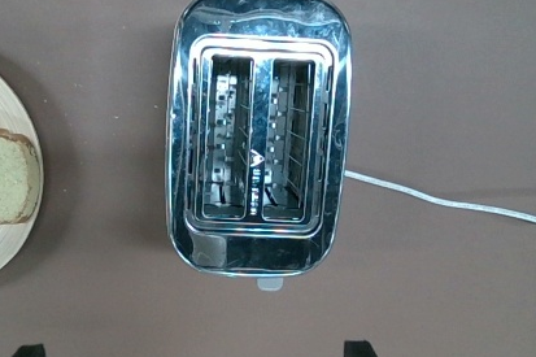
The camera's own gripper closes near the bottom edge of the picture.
Straight-line range from the fingertips to the toaster near (x=258, y=85): 289 millimetres.
